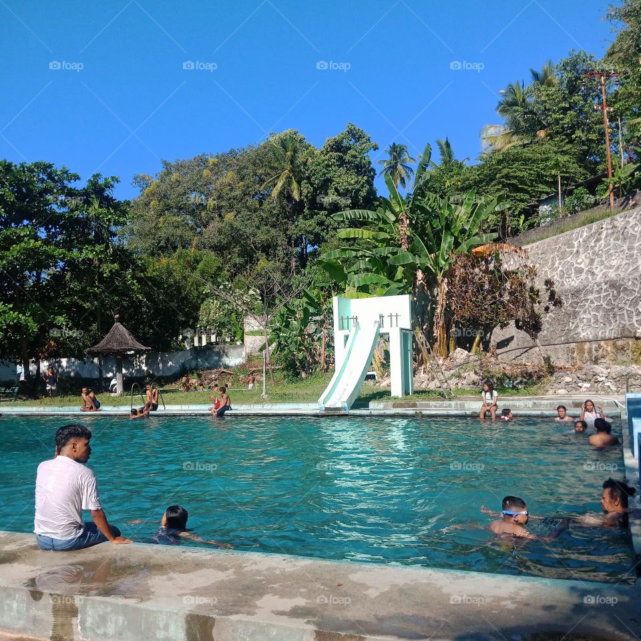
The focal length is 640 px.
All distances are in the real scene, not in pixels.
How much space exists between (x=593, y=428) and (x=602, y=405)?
10.7 ft

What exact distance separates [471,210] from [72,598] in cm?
2302

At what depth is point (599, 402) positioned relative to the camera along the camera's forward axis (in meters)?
17.3

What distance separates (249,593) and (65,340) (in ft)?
96.7

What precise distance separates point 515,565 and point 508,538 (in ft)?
2.63

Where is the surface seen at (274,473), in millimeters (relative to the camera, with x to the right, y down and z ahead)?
(-800, 2632, 11094)

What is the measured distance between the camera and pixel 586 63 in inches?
1422

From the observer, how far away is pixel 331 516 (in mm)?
8414

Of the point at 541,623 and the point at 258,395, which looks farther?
the point at 258,395

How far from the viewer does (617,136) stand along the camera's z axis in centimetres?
3666

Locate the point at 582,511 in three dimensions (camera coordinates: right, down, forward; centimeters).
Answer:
(339, 246, 831)

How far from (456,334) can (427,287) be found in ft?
7.98

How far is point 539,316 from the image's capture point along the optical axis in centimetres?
2661

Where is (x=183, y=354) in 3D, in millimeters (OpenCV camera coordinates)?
(-7126, 1795, 33562)

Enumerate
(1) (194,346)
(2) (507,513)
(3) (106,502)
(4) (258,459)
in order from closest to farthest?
(2) (507,513) → (3) (106,502) → (4) (258,459) → (1) (194,346)

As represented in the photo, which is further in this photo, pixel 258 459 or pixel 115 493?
pixel 258 459

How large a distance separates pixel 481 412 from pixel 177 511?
10.2 metres

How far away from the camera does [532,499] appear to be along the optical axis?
8875 mm

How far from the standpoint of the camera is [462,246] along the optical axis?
79.7 ft

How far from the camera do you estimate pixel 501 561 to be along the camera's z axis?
6484mm

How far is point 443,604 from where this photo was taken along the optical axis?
3.74 meters

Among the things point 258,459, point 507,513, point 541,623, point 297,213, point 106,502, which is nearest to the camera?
point 541,623

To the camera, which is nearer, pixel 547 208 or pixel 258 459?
pixel 258 459
